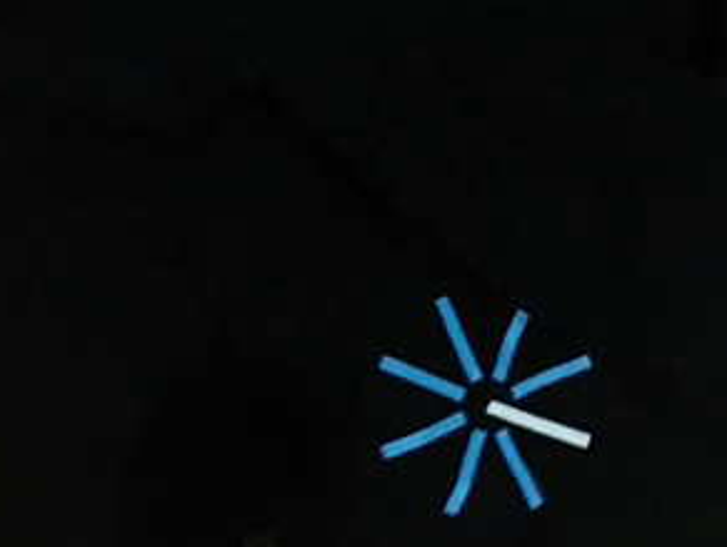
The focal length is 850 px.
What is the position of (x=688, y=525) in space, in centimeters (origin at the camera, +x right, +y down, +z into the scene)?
(7.9, 6.6, 19.9)

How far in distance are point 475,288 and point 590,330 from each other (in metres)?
0.031

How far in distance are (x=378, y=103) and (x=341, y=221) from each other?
2.8 cm

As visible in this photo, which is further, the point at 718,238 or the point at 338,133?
the point at 718,238

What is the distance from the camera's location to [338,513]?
17.9 centimetres

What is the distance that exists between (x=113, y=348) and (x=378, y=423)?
58mm

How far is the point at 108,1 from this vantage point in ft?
0.574

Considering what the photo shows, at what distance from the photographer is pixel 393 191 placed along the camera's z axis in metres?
0.189

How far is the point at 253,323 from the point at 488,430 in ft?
0.189

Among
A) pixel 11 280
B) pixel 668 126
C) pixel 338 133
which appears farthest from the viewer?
pixel 668 126

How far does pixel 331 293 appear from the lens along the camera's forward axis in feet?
0.604

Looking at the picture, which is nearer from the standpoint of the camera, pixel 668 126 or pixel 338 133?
pixel 338 133

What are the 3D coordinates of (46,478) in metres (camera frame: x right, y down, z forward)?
(-0.065, 0.043, 0.164)

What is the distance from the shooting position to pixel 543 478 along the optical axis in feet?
0.629

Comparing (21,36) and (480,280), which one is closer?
(21,36)

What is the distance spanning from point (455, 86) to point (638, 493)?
108 millimetres

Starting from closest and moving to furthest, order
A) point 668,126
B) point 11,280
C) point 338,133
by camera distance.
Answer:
point 11,280, point 338,133, point 668,126

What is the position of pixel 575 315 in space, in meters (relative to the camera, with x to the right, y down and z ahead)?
(0.050, 0.011, 0.197)

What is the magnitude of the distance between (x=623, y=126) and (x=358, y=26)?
7.2 centimetres

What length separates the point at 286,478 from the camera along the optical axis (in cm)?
17.7

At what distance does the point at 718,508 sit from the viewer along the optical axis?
0.202 metres

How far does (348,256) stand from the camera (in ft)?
0.610

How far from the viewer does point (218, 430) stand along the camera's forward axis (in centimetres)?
17.5
